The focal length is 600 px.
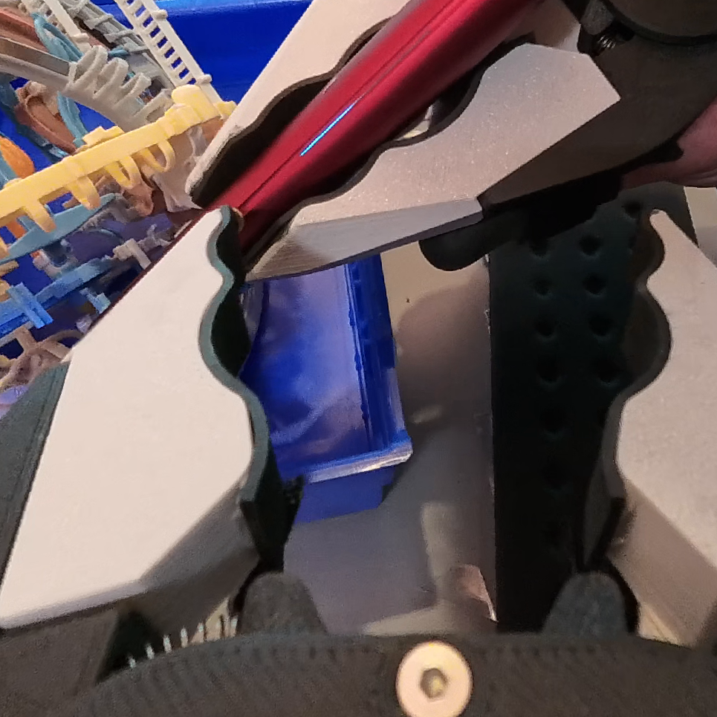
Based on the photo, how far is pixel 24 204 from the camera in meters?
0.148

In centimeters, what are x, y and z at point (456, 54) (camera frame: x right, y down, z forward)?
(2.2, -6.6, 11.8)

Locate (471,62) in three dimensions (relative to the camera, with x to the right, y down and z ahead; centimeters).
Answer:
(2.5, -6.6, 12.1)

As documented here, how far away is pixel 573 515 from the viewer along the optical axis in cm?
22.4

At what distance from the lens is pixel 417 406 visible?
269mm

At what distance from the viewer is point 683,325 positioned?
0.088 metres

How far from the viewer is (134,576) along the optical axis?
0.069 meters

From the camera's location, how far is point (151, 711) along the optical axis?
5.5 cm

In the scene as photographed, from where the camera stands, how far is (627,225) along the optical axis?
10.59 inches

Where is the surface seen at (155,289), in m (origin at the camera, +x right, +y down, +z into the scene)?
(-0.033, -0.013, 0.107)

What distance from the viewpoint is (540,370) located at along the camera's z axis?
25.0 cm

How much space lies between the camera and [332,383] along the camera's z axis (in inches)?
10.84
